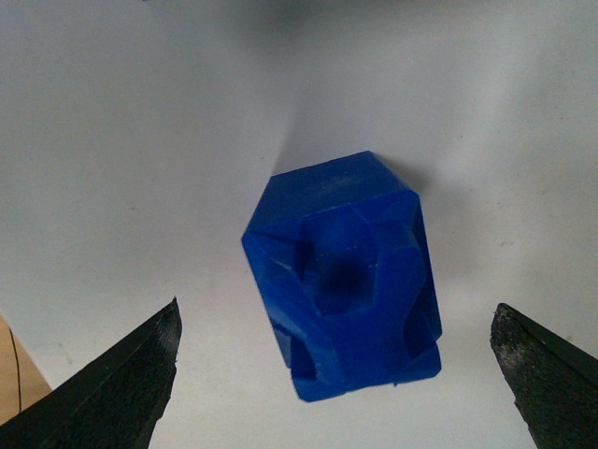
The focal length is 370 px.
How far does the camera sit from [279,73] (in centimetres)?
14.3

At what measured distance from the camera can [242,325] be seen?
0.593 ft

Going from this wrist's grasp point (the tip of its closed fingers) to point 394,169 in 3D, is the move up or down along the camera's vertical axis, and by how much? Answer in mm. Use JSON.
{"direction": "up", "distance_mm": 47}

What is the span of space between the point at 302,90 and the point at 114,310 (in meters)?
0.134

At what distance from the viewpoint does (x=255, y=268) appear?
88 mm

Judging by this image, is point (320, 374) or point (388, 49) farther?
point (388, 49)

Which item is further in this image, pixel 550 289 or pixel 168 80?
pixel 550 289

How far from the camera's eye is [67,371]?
0.191 meters

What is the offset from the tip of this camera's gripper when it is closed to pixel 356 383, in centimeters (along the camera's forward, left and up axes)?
(-1.7, -0.5, -1.2)

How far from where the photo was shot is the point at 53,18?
13.8 cm

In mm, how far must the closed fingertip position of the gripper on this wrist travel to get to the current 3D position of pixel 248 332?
93

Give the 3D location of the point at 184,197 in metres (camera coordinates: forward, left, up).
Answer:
(0.159, 0.049, 0.013)

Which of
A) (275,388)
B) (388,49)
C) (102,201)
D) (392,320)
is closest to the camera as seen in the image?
(392,320)

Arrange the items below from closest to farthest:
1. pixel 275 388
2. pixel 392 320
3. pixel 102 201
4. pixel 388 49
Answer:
1. pixel 392 320
2. pixel 388 49
3. pixel 102 201
4. pixel 275 388

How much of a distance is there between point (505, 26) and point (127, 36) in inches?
5.61

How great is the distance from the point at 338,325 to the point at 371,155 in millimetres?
83

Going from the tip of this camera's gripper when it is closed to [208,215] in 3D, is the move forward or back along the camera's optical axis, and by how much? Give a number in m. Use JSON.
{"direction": "forward", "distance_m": 0.061}

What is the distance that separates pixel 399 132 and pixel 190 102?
0.084 m

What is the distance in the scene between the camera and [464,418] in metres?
0.199

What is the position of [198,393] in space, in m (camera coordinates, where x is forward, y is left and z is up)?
(0.194, 0.053, -0.086)

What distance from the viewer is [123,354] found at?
7.7 cm

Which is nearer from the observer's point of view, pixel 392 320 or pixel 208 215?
pixel 392 320

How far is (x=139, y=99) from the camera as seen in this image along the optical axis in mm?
147

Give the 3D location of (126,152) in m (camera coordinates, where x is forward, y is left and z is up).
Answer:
(0.154, 0.072, 0.032)

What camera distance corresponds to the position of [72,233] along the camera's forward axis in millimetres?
166

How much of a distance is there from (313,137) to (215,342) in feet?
0.360
